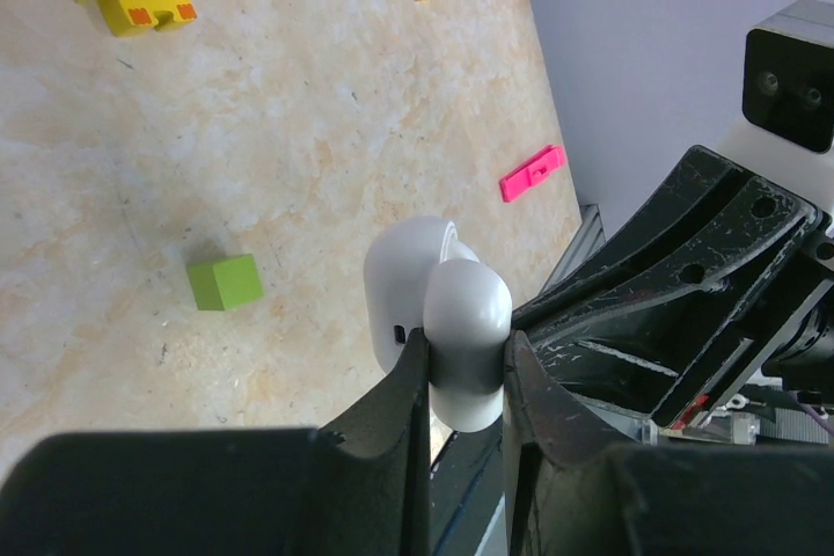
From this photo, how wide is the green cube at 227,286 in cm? approximately 3.4 centimeters
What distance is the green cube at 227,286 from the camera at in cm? approximately 26.2 centimeters
